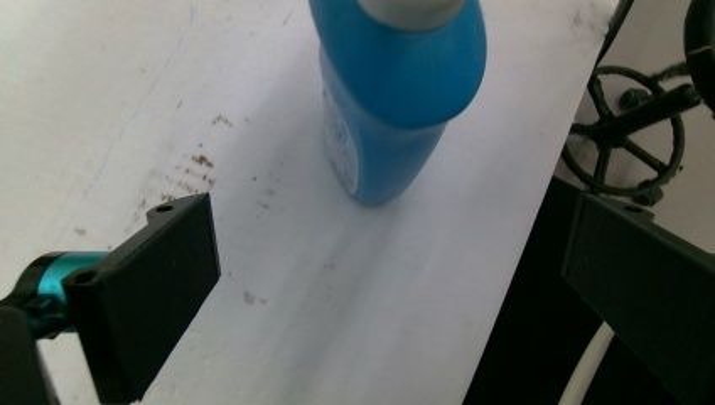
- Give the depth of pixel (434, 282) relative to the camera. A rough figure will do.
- Its depth is about 26 centimetres.
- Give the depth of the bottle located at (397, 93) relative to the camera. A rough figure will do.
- Its depth is about 11 centimetres.
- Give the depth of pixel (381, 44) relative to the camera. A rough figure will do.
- Its depth is about 10 centimetres.
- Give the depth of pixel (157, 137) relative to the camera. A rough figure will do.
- Its depth is about 27 centimetres.
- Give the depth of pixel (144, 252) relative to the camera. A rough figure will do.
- Its depth is about 7 centimetres.
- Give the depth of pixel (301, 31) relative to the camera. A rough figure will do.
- Its depth is about 29 centimetres.
